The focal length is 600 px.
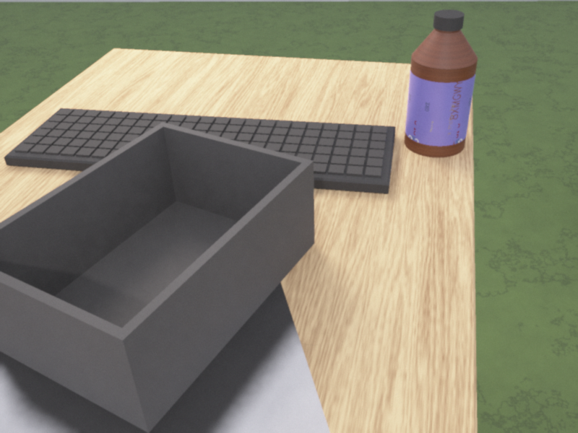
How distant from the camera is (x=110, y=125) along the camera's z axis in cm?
73.4

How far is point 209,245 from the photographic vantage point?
550 mm

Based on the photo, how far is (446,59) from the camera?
2.011ft

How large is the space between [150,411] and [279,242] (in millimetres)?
166

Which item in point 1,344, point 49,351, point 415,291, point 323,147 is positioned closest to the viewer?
point 49,351

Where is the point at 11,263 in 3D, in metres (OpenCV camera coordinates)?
(-0.210, 0.036, 0.455)

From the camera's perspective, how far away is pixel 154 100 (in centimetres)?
82.7

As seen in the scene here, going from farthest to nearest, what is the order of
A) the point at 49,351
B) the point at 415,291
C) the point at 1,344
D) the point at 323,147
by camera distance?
1. the point at 323,147
2. the point at 415,291
3. the point at 1,344
4. the point at 49,351

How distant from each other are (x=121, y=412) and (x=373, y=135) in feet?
1.370

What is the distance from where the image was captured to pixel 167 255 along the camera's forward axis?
0.540 metres

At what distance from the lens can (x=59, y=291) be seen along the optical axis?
0.506 metres

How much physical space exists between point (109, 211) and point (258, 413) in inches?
9.21

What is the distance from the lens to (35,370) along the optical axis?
1.446ft

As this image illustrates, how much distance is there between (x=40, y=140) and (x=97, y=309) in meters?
0.307

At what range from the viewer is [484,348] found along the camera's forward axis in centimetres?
123.5

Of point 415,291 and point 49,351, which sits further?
point 415,291

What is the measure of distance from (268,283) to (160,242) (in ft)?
0.413

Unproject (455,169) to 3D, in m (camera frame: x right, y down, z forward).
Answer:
(0.180, -0.050, 0.650)

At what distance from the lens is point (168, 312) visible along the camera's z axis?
37.7 centimetres

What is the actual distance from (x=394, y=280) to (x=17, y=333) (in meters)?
0.293

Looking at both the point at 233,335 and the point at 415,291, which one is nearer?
the point at 233,335

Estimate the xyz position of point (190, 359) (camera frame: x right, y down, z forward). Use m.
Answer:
(-0.068, 0.098, 0.415)
